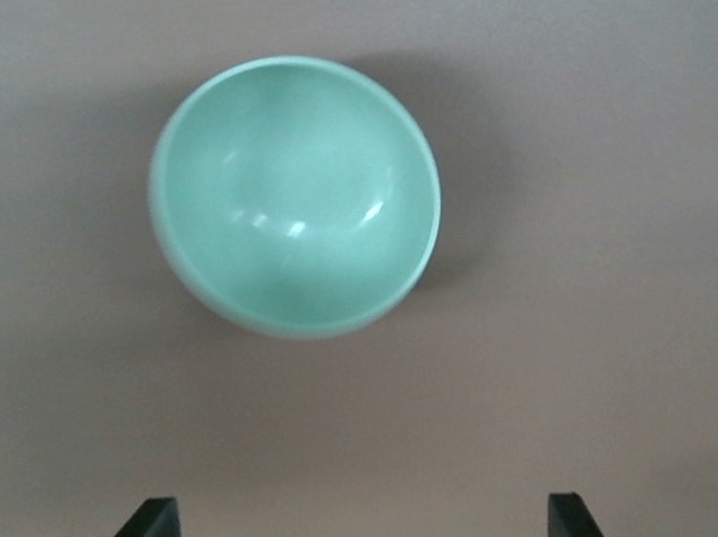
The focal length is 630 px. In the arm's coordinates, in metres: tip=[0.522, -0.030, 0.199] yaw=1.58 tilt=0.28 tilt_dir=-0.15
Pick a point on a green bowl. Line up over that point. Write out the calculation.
Green bowl: at (294, 179)
Where the gripper would land: (395, 279)
Gap right in the image ≈ -0.055 m
Gap up in the image ≈ 0.040 m
Image right, in the arm's axes = (cos(yaw), sin(yaw)) = (cos(1.58), sin(1.58)) = (-0.009, 1.000)
Image up, in the arm's axes = (-sin(yaw), cos(yaw)) = (-1.000, -0.009)
Move = gap right × image right + gap up × image up = -0.055 × (-0.009, 1.000) + 0.040 × (-1.000, -0.009) = (-0.040, -0.055) m
New position = tip + move = (0.522, -0.030) + (-0.040, -0.055) = (0.482, -0.085) m
Distance to move = √((-0.040)² + (-0.055)²) = 0.068 m
Already lined up (within 0.02 m)? 0.068 ≥ 0.02, so no
